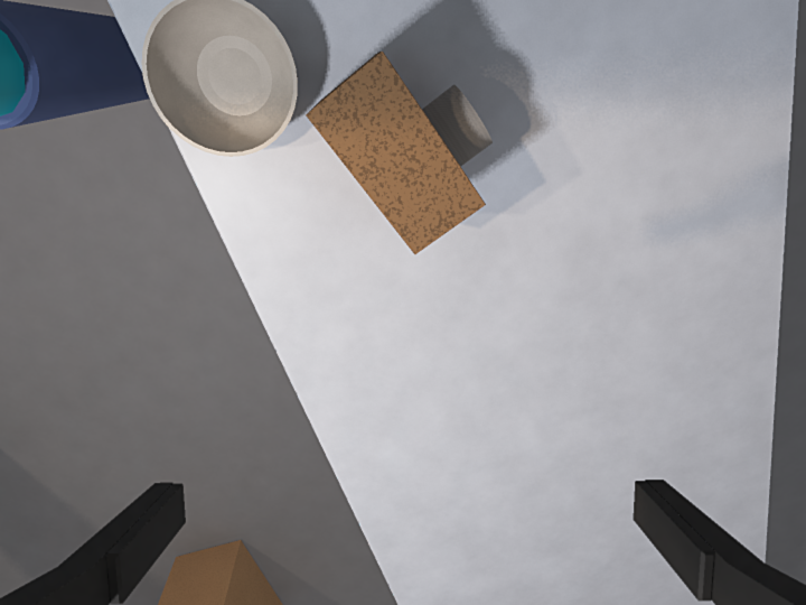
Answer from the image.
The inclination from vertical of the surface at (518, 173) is 90°.
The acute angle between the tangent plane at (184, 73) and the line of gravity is 43°.
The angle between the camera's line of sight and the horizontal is 64°.
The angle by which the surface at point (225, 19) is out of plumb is 39°.
